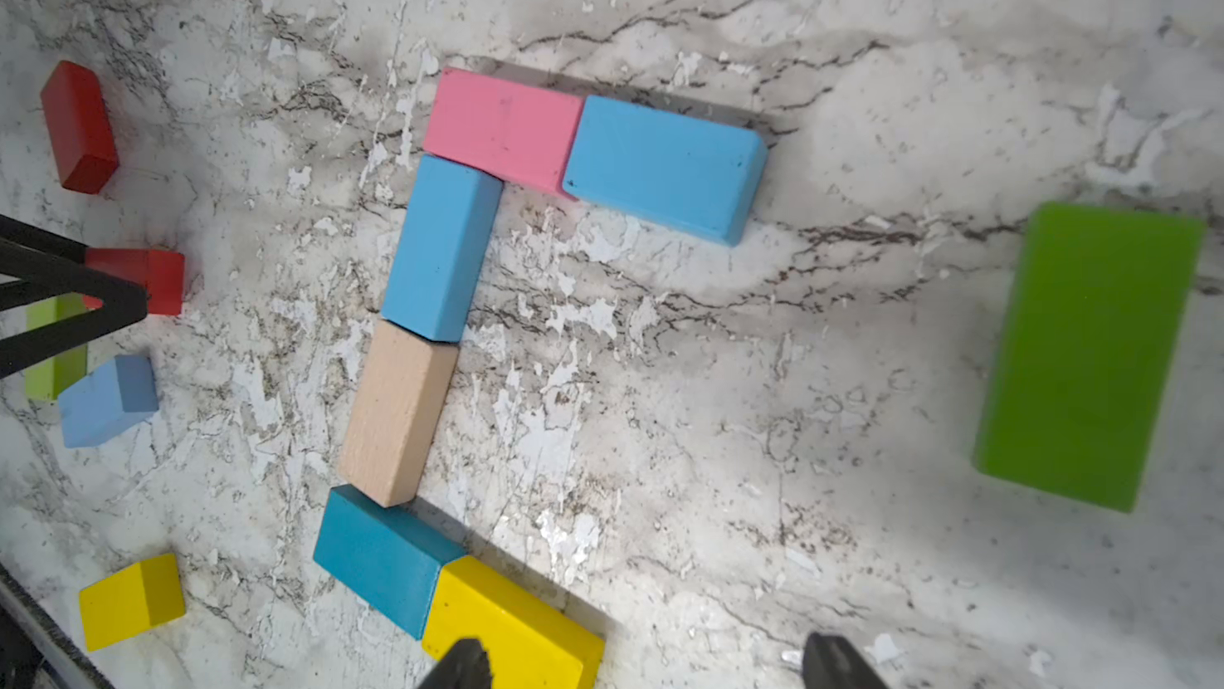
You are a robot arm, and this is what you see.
[request] The red block at x=74, y=102 width (mm)? Leave out the unit.
[reply] 31
[request] How wide do my fingers need to spread to hold the tan wooden block at x=406, y=375 (mm)? Leave out the unit.
[reply] 32
[request] How far does the tan wooden block at x=406, y=375 extend at its longest (mm)? Leave out the unit.
[reply] 60
[request] Can you see whether the red block at x=74, y=102 or the tan wooden block at x=406, y=375 is farther from the camera?
[reply] red block
[request] Distance of the green block at x=1108, y=265 relative to the yellow rectangular wooden block at x=543, y=652 (mm)? Leave out the unit.
[reply] 177
